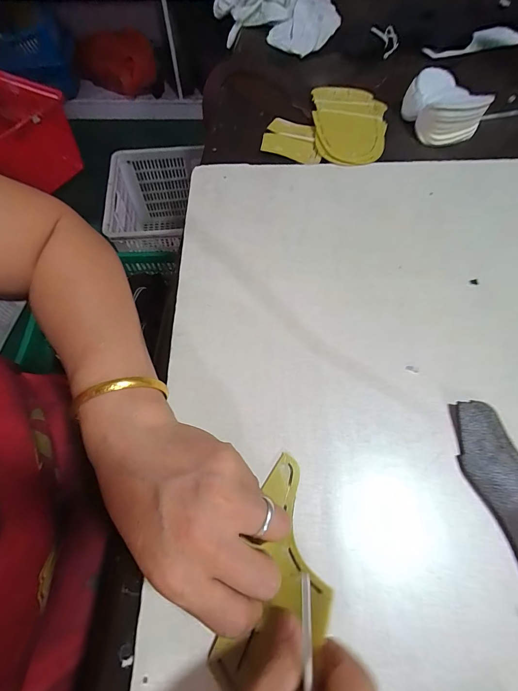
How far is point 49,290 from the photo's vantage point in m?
0.237

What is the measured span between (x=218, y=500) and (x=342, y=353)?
0.178 metres

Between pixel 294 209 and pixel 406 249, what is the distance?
13.7cm

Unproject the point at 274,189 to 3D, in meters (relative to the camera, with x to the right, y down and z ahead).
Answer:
(0.019, -0.194, 0.403)

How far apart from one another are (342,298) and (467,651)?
0.274 m

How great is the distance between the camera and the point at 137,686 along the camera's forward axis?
7.61 inches

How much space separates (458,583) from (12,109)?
7.385ft

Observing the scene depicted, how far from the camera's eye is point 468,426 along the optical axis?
264 mm

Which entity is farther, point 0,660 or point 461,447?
point 461,447

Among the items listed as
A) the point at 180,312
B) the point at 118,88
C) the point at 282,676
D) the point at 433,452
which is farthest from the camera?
the point at 118,88

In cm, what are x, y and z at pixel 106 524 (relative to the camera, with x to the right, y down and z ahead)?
(-13.8, 16.2, 29.2)

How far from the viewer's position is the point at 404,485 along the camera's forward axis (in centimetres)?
24.9

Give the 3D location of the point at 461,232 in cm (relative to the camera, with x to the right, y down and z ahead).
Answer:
(23.3, -13.0, 37.3)

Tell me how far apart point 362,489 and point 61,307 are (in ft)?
0.856

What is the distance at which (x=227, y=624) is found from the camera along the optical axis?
165 millimetres

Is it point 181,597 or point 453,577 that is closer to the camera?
point 181,597

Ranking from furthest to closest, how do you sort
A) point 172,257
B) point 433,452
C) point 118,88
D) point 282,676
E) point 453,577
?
point 118,88 → point 172,257 → point 433,452 → point 453,577 → point 282,676

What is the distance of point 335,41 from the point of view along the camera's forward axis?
0.638 meters

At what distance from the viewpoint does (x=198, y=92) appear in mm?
1857

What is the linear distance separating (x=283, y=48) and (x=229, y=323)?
62.2cm

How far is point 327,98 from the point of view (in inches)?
19.12

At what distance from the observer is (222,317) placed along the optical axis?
1.046 feet

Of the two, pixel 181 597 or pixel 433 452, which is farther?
pixel 433 452
